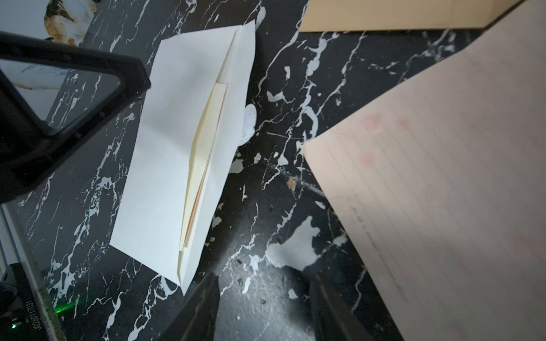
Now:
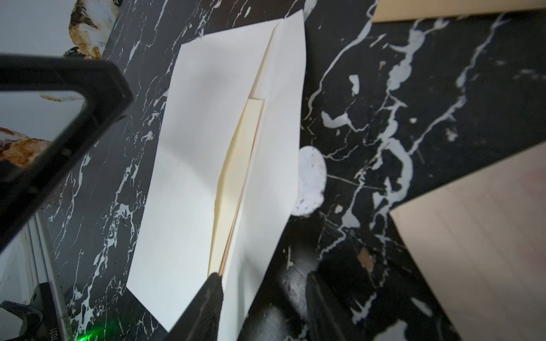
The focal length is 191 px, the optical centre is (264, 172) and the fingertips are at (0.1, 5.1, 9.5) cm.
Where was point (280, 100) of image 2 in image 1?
[238, 83]
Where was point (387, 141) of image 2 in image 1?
[305, 108]
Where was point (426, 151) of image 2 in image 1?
[325, 112]
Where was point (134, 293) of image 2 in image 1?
[117, 247]
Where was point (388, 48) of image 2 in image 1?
[307, 49]
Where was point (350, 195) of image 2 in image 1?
[283, 144]
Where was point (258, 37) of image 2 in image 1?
[223, 38]
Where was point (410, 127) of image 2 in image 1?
[317, 98]
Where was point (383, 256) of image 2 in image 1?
[301, 179]
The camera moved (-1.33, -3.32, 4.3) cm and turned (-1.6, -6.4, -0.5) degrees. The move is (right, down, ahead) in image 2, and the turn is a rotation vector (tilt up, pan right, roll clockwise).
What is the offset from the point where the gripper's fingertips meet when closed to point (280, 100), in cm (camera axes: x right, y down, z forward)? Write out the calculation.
Same point in image 1: (238, 83)
Lens distortion: small, but non-square pixels can throw off triangulation
Depth by eye ≈ 11.9 cm
Right of the camera ≈ 1.0 cm
Down from the camera ≈ -4.2 cm
From the fingertips = (right, down, depth) - fingertips = (1.0, -4.2, 11.9) - (0.1, 5.1, 9.5) = (0.9, -9.3, 2.4) cm
Is that point where the fingertips would close? no
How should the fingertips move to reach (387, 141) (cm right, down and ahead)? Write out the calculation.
Same point in image 1: (305, 108)
Lens distortion: small
With the camera's turn undone = (305, 108) rotated by (1.6, 6.4, 0.5) degrees = (329, 100)
Shift in x = 329 - 387 = -58 px
Pixels from centre = 329 - 264 = 65 px
Depth = (focal length × move right - pixels from centre × move ahead) / shift = (191 × (-1.33) - 65 × 4.3) / (-58) = (-254.03 - 279.5) / (-58) = -533.53 / (-58) = 9.2 cm
Right of the camera = (x - centre x) × depth / focal length = (387 - 264) × 9.2 / 191 = 5.9 cm
Down from the camera = (y - centre y) × depth / focal length = (141 - 172) × 9.2 / 191 = -1.5 cm
From the fingertips = (right, down, depth) - fingertips = (5.9, -1.5, 9.2) - (0.1, 5.1, 9.5) = (5.8, -6.6, -0.3) cm
Is that point where the fingertips would close? no
